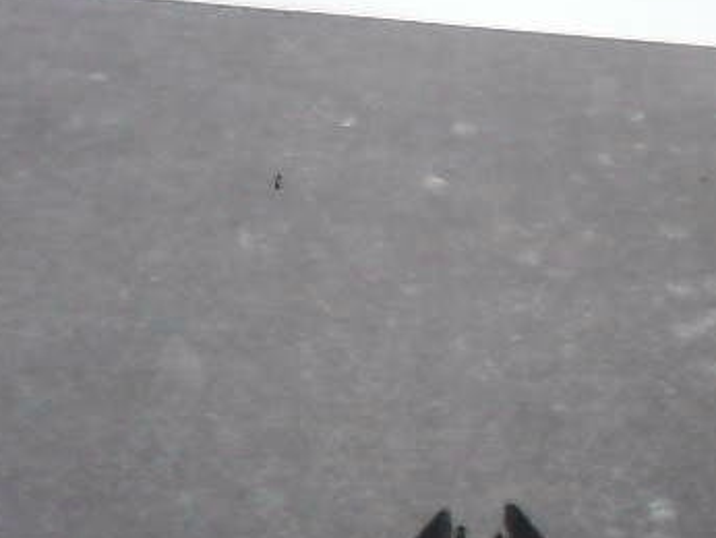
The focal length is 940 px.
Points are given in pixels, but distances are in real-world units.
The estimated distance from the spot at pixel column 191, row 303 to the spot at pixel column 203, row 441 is 82 mm.
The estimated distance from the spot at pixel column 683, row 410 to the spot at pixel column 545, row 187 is 185 mm.
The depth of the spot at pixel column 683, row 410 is 327 mm.
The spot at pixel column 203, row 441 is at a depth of 308 mm.
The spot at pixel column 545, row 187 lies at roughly 486 mm from the camera.
